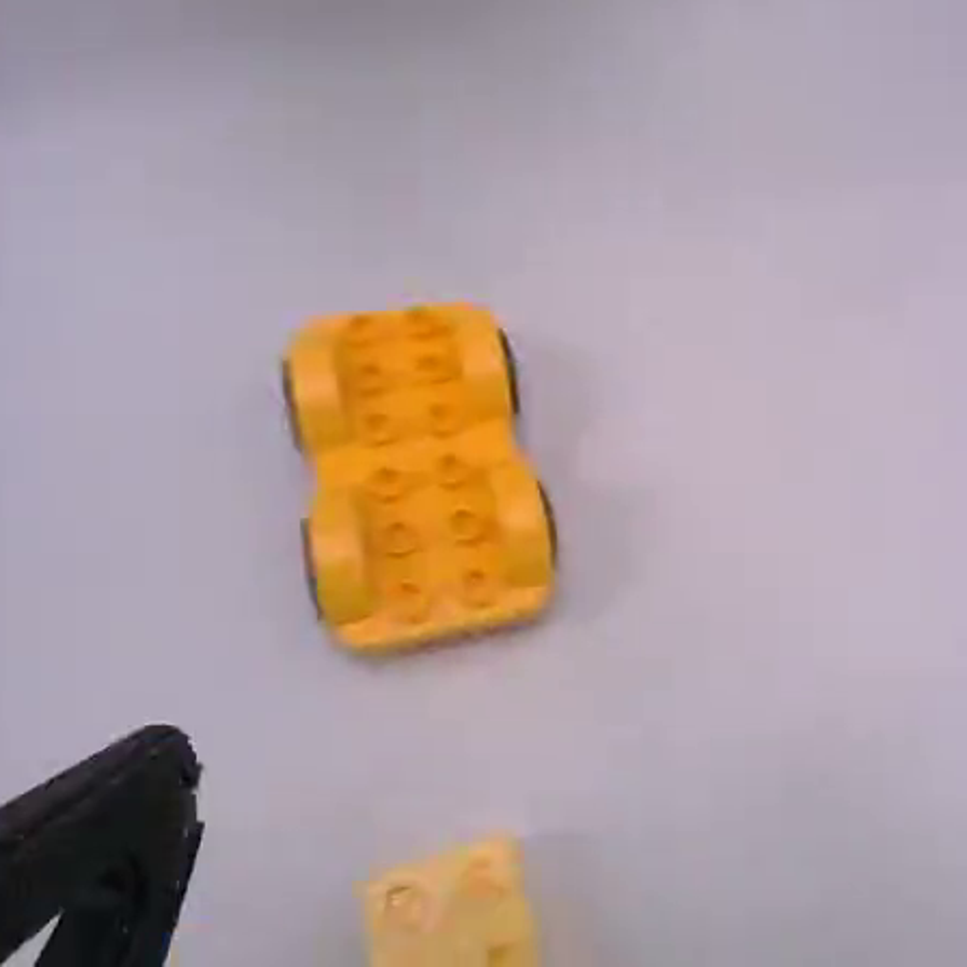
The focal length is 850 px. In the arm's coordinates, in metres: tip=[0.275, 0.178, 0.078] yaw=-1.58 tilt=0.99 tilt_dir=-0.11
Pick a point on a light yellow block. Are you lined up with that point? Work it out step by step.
Light yellow block: at (454, 909)
Where the gripper would land if lowered vertically: (534, 862)
Error right in the picture: about -0.017 m
Error up in the picture: about -0.010 m
Picture right, in the arm's axes = (cos(yaw), sin(yaw)) = (cos(-1.58), sin(-1.58)) = (-0.009, -1.000)
Picture up, in the arm's axes = (-sin(yaw), cos(yaw)) = (1.000, -0.009)
Move = error right * picture right + error up * picture up = -0.017 * (-0.009, -1.000) + (-0.010) * (1.000, -0.009) = (-0.010, 0.017) m
Target = tip + move = (0.275, 0.178) + (-0.010, 0.017) = (0.265, 0.195) m
Distance to move = sqrt((-0.010)^2 + 0.017^2) = 0.01972 m
Lined up (within 0.02 m)? 0.01972 < 0.02, so yes
